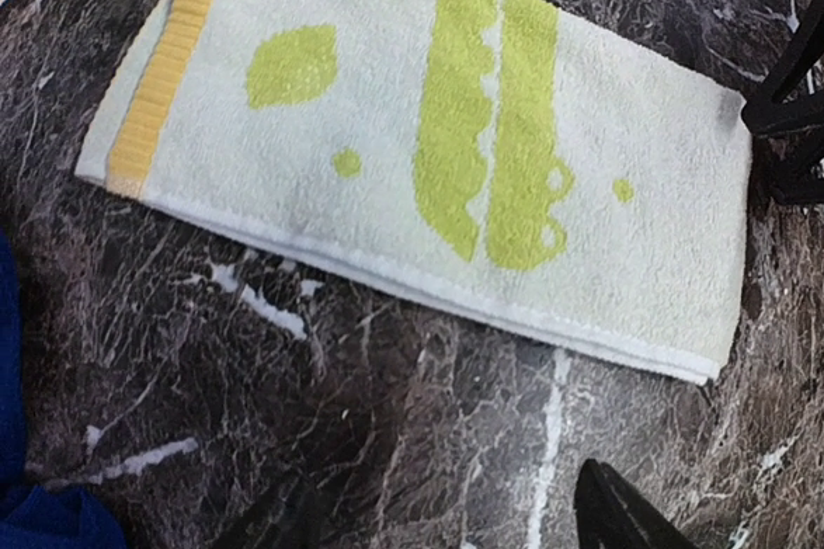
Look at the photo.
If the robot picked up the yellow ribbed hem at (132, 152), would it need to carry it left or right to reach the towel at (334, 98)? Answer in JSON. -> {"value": "right"}
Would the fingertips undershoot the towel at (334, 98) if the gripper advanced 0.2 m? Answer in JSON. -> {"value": false}
